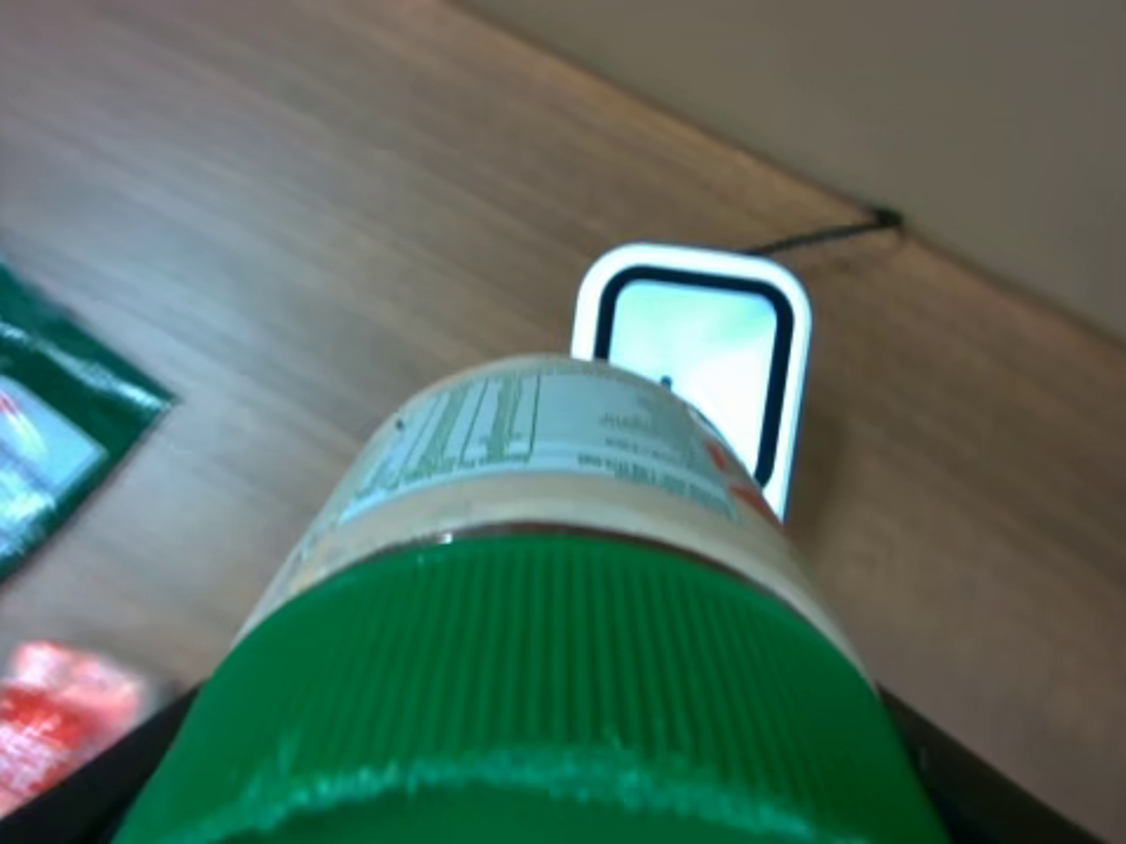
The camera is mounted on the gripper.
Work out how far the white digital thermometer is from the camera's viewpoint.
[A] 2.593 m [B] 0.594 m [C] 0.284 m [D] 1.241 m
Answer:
C
